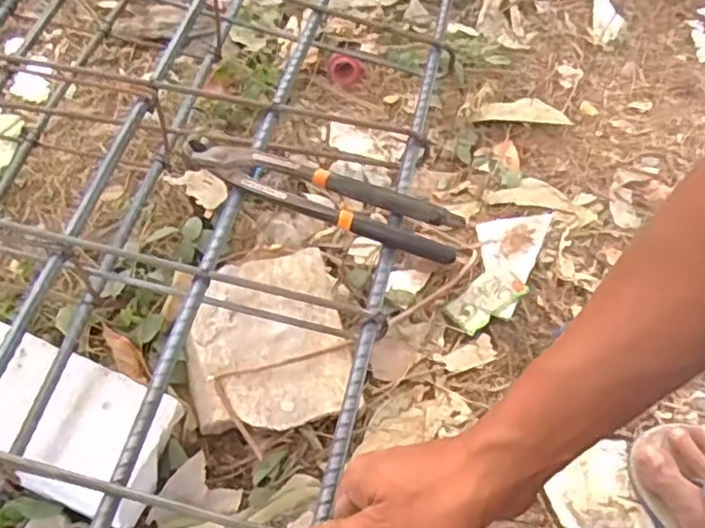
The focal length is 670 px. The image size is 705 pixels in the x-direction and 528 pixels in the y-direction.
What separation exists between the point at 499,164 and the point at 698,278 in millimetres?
487

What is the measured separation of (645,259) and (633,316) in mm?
27

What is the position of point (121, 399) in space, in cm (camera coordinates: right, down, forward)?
(-18.5, 10.9, 54.2)

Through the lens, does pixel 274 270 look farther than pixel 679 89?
No

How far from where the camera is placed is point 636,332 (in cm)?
31.2

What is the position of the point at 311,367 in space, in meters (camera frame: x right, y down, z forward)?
(-0.036, 0.091, 0.596)

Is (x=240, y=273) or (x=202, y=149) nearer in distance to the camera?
(x=202, y=149)

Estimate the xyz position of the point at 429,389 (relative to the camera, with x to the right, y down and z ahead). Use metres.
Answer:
(0.073, 0.119, 0.638)

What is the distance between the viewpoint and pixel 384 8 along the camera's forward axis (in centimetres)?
89.2

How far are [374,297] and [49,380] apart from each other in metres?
0.258

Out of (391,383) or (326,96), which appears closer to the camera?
(391,383)

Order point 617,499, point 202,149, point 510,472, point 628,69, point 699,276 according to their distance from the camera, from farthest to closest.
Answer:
point 628,69, point 617,499, point 202,149, point 510,472, point 699,276

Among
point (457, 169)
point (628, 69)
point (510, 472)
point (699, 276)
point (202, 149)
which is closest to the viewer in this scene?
point (699, 276)

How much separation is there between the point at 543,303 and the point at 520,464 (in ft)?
1.139

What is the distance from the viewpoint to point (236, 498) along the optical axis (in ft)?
1.871

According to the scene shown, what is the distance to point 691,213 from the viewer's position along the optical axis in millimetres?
302

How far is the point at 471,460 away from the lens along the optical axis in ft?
1.161

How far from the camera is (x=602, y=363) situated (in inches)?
12.75

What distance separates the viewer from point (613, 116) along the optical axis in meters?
0.813

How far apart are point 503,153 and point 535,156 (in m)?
0.036

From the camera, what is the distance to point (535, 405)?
13.51 inches

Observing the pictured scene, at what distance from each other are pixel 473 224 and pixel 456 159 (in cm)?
9.3

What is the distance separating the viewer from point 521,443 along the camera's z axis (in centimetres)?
34.6
